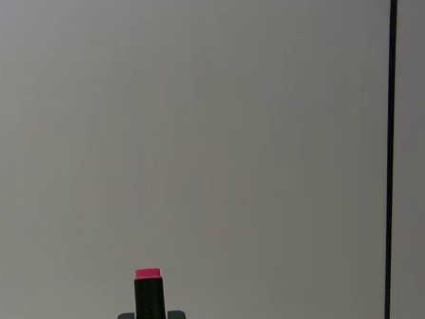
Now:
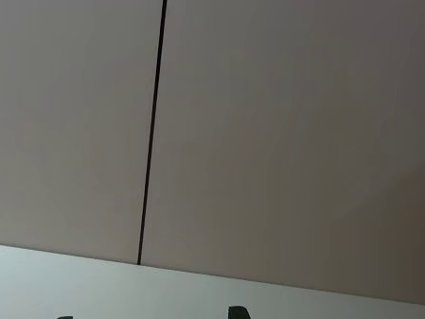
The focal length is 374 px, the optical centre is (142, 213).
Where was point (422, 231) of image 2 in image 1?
out of view
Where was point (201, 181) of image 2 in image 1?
out of view
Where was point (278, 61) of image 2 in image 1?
out of view
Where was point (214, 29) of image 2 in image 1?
out of view
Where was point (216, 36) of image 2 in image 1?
out of view
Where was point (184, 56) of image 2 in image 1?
[424, 130]
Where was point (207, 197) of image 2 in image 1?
out of view
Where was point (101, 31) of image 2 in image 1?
[289, 127]
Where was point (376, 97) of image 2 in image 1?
out of view
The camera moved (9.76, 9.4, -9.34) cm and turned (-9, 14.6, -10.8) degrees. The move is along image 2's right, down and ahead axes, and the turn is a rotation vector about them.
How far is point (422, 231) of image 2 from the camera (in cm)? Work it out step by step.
Same point in image 1: out of view, so can't triangulate
Depth by eye ~ 44.7 cm
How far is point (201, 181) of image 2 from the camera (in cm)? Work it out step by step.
Same point in image 1: out of view, so can't triangulate
Depth by eye ~ 45.9 cm
